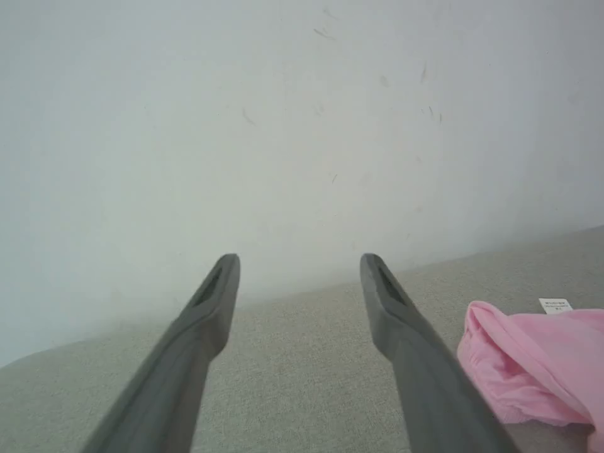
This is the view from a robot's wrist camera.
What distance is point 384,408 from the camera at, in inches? The depth is 10 in.
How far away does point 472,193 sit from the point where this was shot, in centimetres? 57 cm from the camera.
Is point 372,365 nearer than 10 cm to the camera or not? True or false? false
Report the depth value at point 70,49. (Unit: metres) Point 70,49 sits about 0.37 m away.
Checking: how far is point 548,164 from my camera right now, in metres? It's 0.57 m away.
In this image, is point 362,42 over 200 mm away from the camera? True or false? true
